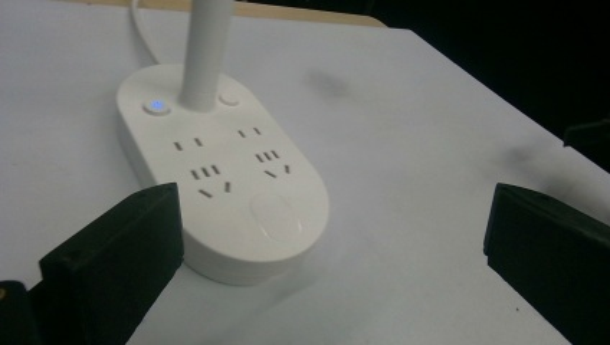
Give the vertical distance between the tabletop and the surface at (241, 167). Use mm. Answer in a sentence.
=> The surface at (241, 167) is 32 millimeters above the tabletop.
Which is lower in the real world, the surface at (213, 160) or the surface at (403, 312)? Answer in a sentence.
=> The one that's lower is the surface at (403, 312).
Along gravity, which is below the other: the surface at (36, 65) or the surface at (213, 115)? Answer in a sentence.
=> Of the surface at (36, 65) and the surface at (213, 115), the surface at (36, 65) is lower.
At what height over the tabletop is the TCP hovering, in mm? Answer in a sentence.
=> To bring its tips level with the tabletop, the hand must descend 97 millimeters.
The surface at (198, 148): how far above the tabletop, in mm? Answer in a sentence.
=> Measured up from the tabletop, the surface at (198, 148) is at 32 millimeters.
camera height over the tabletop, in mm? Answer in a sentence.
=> The camera is 176 millimeters above the tabletop.
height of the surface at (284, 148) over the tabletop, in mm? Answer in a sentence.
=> The surface at (284, 148) is 32 millimeters above the tabletop.
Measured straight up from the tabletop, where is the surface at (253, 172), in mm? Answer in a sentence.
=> The surface at (253, 172) is 32 millimeters above the tabletop.
